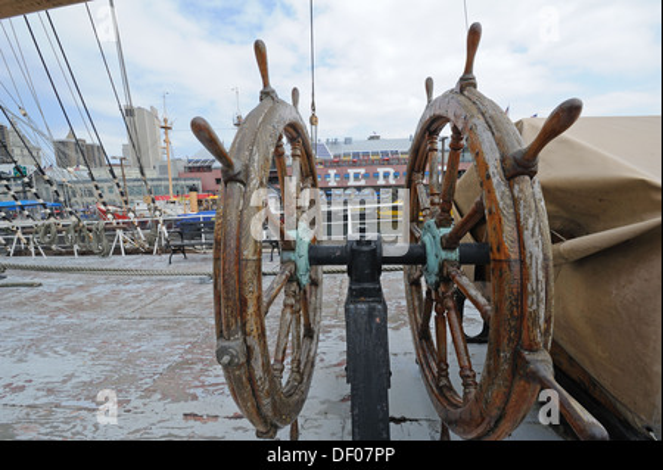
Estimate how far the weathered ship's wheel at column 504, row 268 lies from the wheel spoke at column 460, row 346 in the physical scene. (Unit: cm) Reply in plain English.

The 3D distance between the wheel spoke at column 460, row 346 and the weathered ship's wheel at column 504, row 268 comes to 63 centimetres.

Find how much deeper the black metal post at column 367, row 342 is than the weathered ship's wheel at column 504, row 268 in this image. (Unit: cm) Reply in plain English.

Relative to the weathered ship's wheel at column 504, row 268, the black metal post at column 367, row 342 is further back by 32 centimetres.

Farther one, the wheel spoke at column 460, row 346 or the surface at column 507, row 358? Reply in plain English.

Seen from the camera, of the wheel spoke at column 460, row 346 and the surface at column 507, row 358 the further one is the wheel spoke at column 460, row 346.

